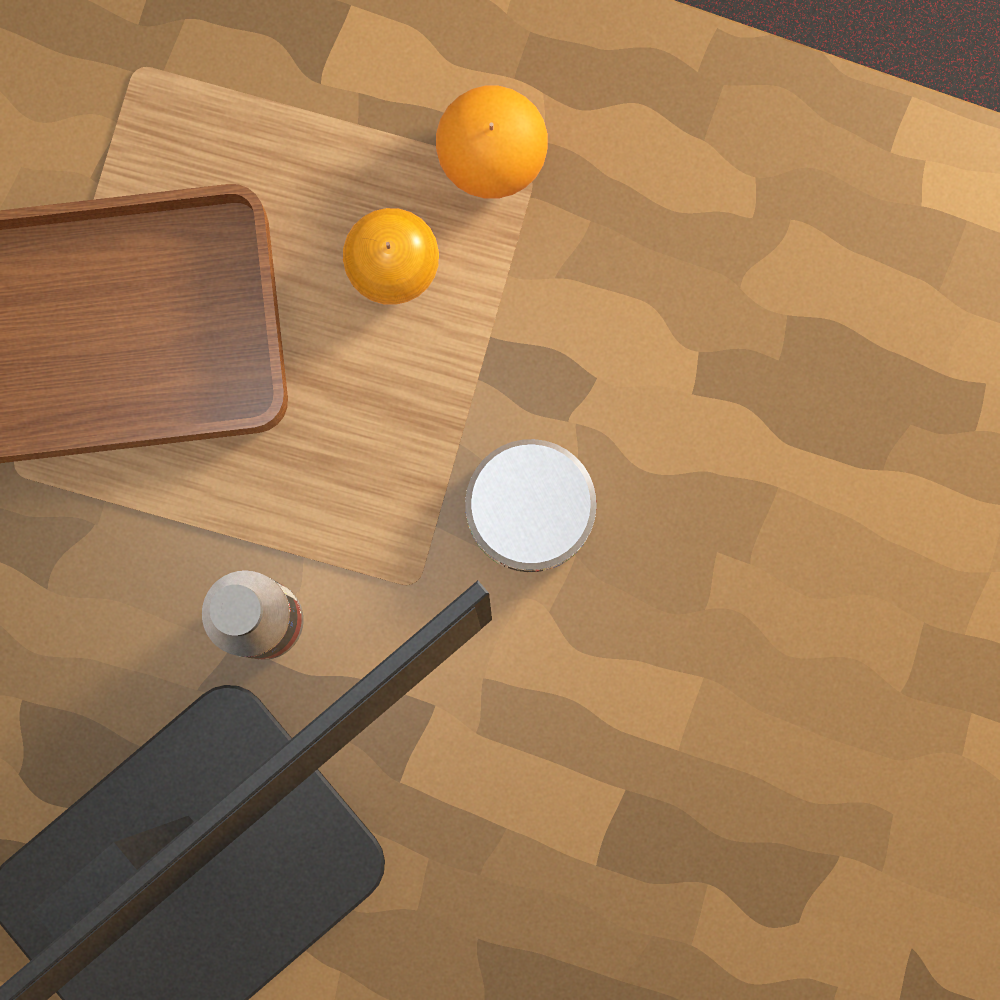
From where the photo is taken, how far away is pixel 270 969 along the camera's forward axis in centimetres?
138.8

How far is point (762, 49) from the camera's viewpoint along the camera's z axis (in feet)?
4.77

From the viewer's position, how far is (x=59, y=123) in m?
1.45

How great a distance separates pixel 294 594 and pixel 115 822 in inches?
7.37

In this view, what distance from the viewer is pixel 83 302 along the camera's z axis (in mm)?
1434

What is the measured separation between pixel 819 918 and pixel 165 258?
0.61m

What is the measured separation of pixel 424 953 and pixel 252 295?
1.467ft

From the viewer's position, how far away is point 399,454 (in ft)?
4.68

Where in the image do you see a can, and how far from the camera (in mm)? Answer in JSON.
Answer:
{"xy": [530, 505], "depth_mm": 1391}

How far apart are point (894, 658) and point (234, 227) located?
1.714ft

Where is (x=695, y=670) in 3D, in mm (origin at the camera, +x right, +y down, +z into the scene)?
(128, 112, 1416)

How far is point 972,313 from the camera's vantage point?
1.44 meters

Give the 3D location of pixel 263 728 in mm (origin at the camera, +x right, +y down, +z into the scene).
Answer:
(-154, 149, 1402)

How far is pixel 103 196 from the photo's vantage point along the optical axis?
1.44 meters

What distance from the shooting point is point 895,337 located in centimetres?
143.6
